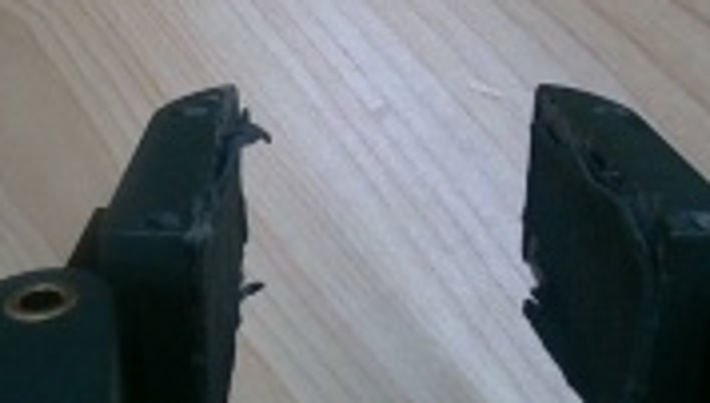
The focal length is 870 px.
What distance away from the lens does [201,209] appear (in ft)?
0.247

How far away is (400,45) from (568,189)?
4.02 inches

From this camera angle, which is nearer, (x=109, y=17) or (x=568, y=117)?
(x=568, y=117)

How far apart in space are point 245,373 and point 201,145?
0.283ft

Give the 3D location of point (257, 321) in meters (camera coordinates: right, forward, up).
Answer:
(-0.019, 0.166, -0.022)

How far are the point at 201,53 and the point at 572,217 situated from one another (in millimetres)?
120

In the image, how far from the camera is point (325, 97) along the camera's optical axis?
184 millimetres

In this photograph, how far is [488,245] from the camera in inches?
6.64

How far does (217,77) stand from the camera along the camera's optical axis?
0.617 ft

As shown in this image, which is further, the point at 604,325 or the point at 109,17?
the point at 109,17

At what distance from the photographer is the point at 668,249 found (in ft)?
0.244

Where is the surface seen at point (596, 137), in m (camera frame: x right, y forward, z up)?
(0.025, 0.090, 0.007)

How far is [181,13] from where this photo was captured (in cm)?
19.5

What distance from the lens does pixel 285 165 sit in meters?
0.178

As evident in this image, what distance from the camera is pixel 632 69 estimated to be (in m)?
0.181

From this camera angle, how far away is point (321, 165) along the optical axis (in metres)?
0.178

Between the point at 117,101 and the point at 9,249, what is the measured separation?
3.8cm

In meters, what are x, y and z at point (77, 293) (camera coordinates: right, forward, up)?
(-0.022, 0.070, -0.007)

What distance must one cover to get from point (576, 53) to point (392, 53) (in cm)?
3.9
